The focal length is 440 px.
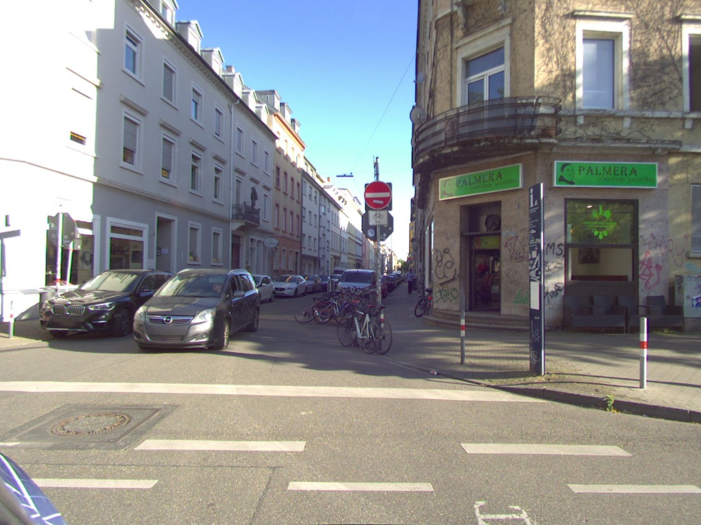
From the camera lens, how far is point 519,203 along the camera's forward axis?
10.8 m

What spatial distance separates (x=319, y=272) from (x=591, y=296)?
4344cm

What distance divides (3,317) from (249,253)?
1791cm

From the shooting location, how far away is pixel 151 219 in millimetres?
18878

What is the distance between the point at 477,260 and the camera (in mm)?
13001

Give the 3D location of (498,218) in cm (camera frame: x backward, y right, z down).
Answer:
(-1163, 399, -114)

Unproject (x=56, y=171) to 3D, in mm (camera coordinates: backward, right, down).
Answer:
(-13639, -9002, -2705)

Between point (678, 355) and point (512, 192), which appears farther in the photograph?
point (512, 192)

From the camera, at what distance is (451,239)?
12.3 meters

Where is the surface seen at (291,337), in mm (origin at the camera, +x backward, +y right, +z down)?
(-11650, -1562, 1925)

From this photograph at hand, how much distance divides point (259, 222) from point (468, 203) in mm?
19739

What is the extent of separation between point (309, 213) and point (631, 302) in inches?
1568

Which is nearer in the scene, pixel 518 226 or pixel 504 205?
pixel 518 226

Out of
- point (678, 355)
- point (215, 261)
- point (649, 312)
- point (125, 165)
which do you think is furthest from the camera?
point (215, 261)

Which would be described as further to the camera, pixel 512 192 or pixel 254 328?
pixel 254 328

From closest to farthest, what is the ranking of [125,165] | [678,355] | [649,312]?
[678,355], [649,312], [125,165]

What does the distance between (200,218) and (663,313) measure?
20.3m

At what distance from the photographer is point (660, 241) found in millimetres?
10325

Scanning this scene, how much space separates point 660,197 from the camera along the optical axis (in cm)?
1035

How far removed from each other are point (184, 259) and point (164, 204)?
3.15 m

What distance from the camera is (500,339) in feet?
32.5

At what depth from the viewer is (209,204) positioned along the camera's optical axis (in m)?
24.2

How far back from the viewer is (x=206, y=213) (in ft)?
78.1
